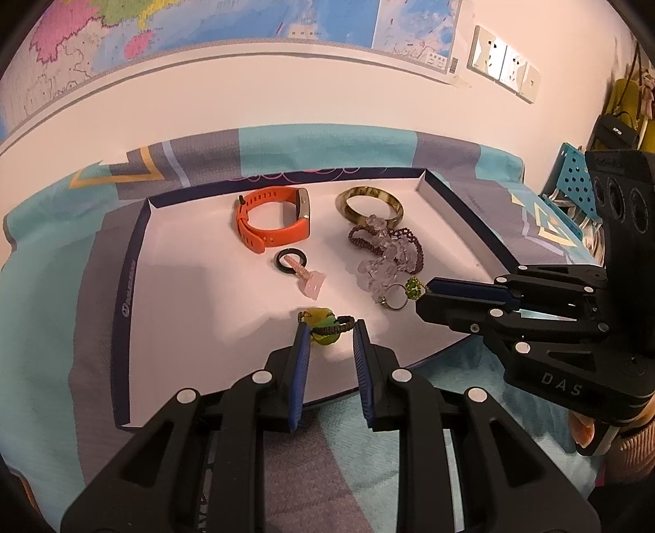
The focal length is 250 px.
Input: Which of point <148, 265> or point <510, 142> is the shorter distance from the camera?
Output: Point <148, 265>
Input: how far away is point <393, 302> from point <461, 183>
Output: 245 millimetres
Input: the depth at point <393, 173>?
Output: 256 millimetres
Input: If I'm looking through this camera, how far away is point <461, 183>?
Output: 311 millimetres
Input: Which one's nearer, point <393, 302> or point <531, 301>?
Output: Point <531, 301>
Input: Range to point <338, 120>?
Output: 294 millimetres
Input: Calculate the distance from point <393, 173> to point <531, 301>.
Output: 193 millimetres
